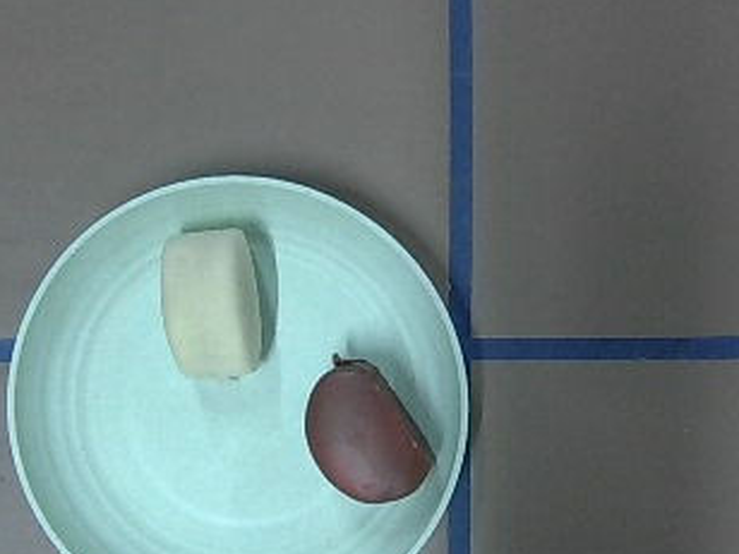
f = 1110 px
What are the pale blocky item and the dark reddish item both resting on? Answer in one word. Plate
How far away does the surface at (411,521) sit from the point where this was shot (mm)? 482
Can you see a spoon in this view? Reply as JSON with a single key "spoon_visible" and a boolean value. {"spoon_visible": false}
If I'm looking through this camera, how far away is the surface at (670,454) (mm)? 492
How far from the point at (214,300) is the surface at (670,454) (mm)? 214
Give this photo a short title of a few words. Two items on a round dish
